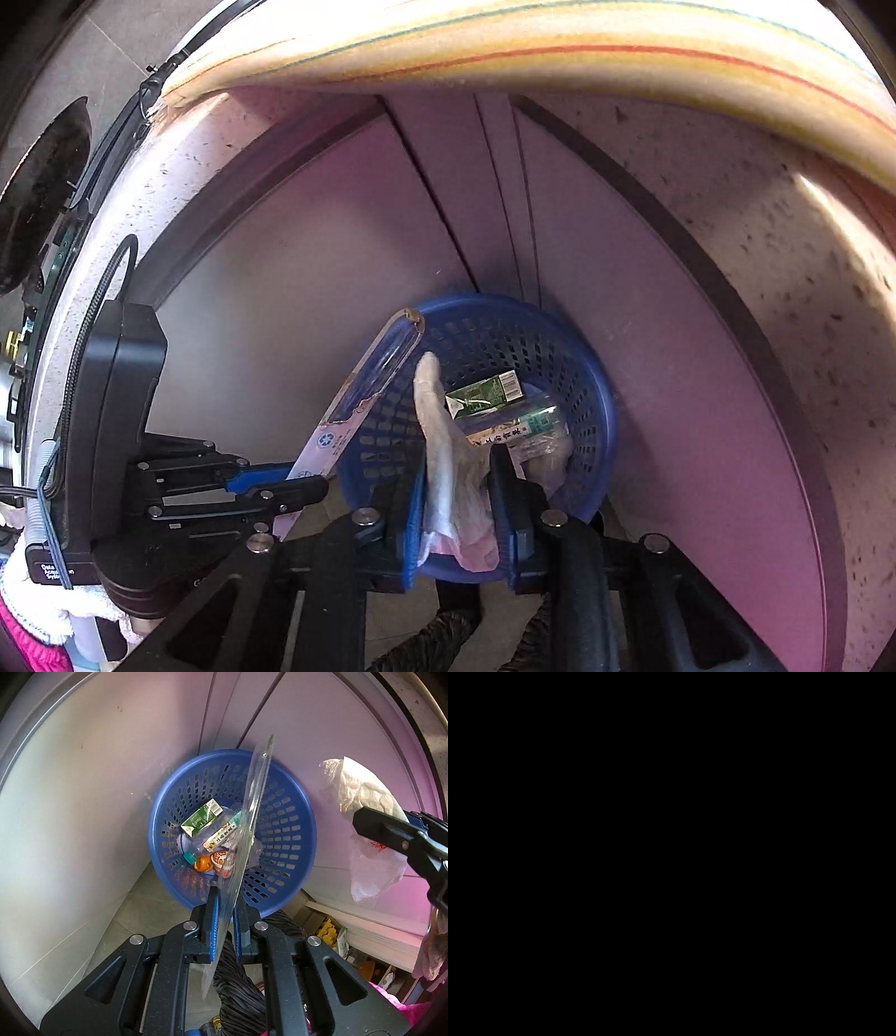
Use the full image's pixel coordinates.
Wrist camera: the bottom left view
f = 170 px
Question: Give your best guess for how wide the green carton at (201, 817) is. In cm, please. A rough figure will do. Answer in JSON.
Answer: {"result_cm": 4}

Question: how far the low shelf at (350, 937) from the blue perforated trash basket at (282, 829)
In cm, please. A rough figure will do. Answer in JSON.
Answer: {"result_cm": 78}

Question: How long is it, the green carton at (201, 817)? In cm, please. A rough figure will do. Answer in JSON.
Answer: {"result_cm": 9}

Question: I want to know how far the green carton at (201, 817) is from the camera. In cm, please. A rough figure will do. Answer in JSON.
Answer: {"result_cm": 37}

